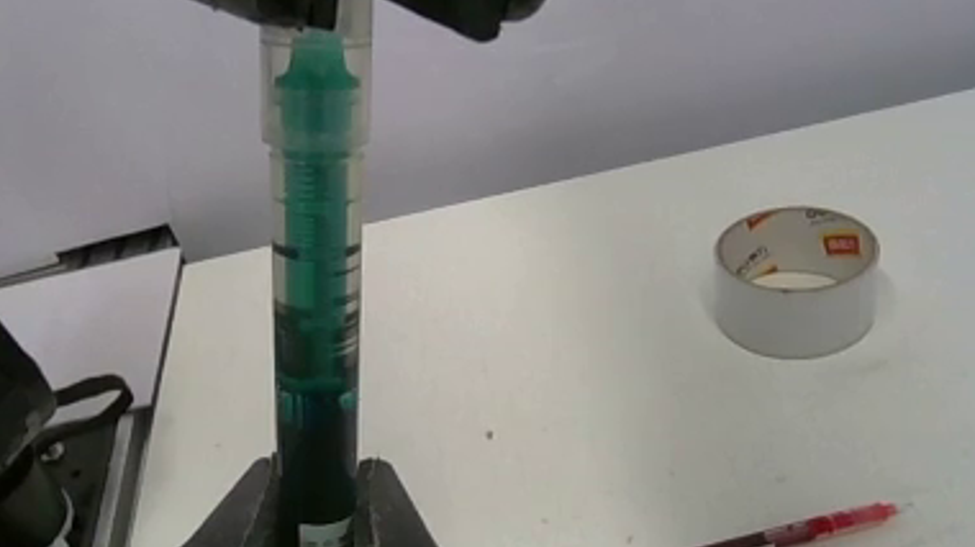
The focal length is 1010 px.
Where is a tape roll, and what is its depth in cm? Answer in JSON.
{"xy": [773, 312], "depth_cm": 53.4}
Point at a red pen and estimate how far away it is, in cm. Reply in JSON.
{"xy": [809, 530], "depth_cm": 45.6}
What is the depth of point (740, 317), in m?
0.555
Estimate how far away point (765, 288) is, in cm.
52.9
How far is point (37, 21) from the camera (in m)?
0.704
